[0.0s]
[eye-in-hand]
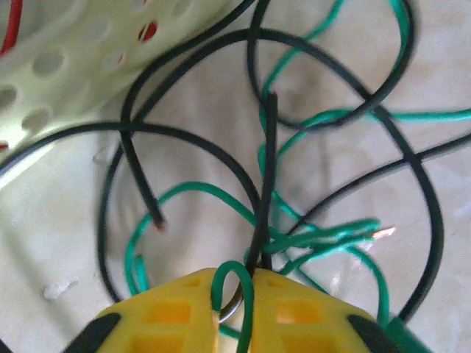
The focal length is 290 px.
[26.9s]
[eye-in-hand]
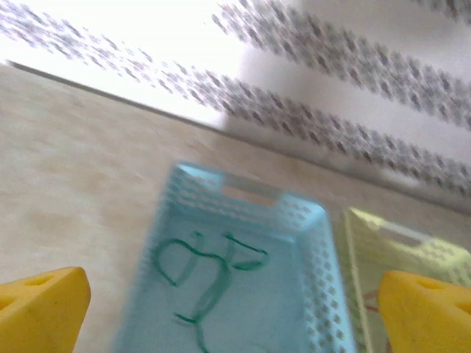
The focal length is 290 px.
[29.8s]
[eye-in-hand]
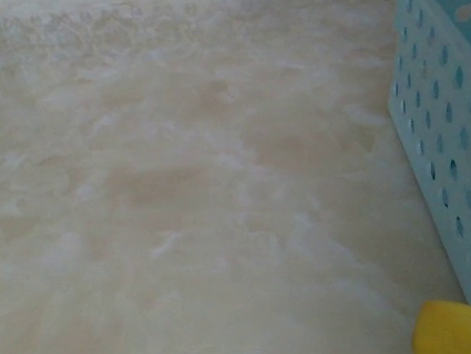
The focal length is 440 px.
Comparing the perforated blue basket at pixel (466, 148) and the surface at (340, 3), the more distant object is the surface at (340, 3).
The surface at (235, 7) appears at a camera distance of 36.1 centimeters.
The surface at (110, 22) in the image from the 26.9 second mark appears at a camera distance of 45.0 centimeters.
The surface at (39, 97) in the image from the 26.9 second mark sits 46.5 centimeters from the camera.
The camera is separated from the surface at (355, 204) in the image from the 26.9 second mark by 54.4 centimeters.
